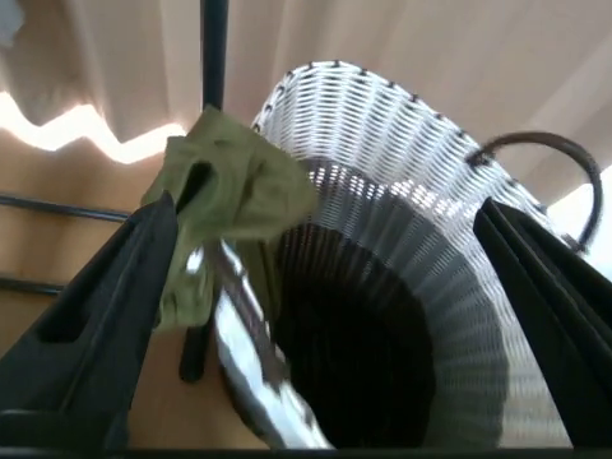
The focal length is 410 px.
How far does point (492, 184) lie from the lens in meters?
0.430

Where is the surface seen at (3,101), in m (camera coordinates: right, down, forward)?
(-0.562, -0.238, 0.750)

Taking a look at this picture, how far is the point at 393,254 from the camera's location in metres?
0.618

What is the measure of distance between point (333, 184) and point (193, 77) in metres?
0.357

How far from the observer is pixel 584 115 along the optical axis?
2.398 feet

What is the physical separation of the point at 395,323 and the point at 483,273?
0.213 meters

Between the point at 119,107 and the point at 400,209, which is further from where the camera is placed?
the point at 119,107

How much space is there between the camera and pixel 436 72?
731 millimetres

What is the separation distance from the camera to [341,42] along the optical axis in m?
0.670

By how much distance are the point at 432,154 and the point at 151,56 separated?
1.658ft

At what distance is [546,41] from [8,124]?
3.029ft

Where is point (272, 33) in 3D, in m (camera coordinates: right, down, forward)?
(-0.054, -0.310, 0.654)

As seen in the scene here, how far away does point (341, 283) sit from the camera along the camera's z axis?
2.271 feet

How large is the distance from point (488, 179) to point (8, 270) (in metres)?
0.705

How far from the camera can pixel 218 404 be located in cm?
63.6

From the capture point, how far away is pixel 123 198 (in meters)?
0.729

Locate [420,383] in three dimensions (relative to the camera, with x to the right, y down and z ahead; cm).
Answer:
(17.2, 23.2, 62.6)

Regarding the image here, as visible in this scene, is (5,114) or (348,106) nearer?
(348,106)

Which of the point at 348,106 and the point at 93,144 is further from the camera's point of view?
the point at 93,144

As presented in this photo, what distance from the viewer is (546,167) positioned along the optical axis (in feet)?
2.558

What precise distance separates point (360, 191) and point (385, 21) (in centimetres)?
27.9
